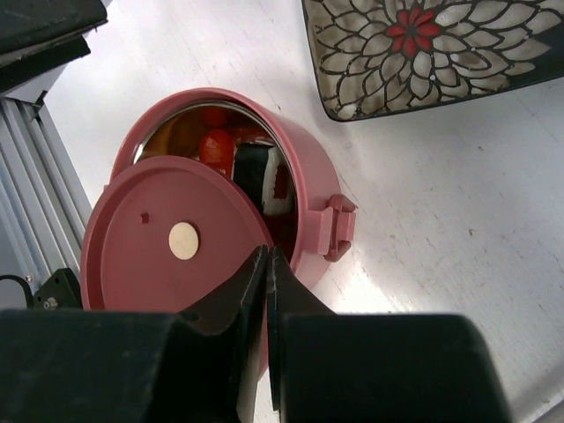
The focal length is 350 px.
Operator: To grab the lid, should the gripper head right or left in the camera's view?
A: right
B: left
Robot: B
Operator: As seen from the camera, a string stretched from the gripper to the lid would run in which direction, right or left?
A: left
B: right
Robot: A
